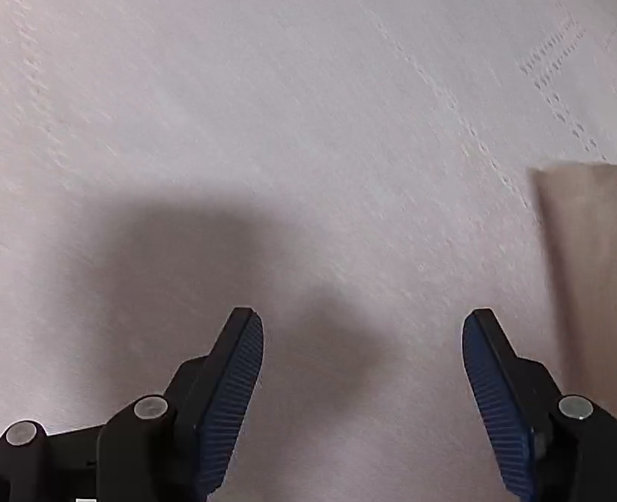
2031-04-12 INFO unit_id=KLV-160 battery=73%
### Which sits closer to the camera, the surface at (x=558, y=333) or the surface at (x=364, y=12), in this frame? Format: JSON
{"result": "surface at (x=558, y=333)"}

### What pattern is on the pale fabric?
It has lines of small openwork holes, some forming an angular shape.

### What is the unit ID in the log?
The unit ID in the log is KLV-160.

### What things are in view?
A pale cloth, a beige item at the right edge, and two gripper fingers are in view.

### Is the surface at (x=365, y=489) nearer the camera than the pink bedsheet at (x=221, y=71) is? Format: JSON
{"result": true}

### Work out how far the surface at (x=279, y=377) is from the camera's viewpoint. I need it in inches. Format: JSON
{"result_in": 8.8}

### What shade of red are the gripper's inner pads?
Blue

